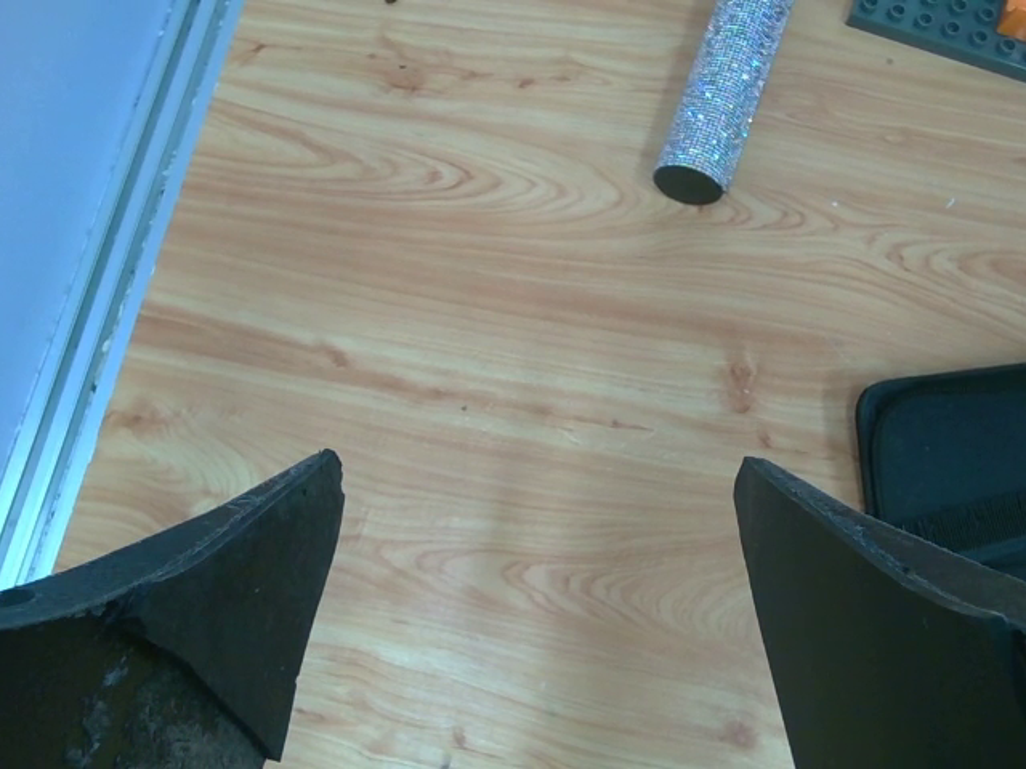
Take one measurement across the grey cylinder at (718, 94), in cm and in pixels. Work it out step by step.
Real size ≈ 3.9 cm
Edge pixels: (686, 83), (756, 108)
Size in the image = √((756 − 686)² + (108 − 83)²) = 74 px
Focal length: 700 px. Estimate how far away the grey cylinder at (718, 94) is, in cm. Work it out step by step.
Distance = focal length × real size / size in the image = 700 × 3.9 / 74 = 36.9 cm
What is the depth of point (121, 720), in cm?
7.1
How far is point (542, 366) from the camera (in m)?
0.362
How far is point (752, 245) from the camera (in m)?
0.376
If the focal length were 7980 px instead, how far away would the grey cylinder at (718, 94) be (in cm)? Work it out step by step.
Distance = focal length × real size / size in the image = 7980 × 3.9 / 74 = 420.6 cm
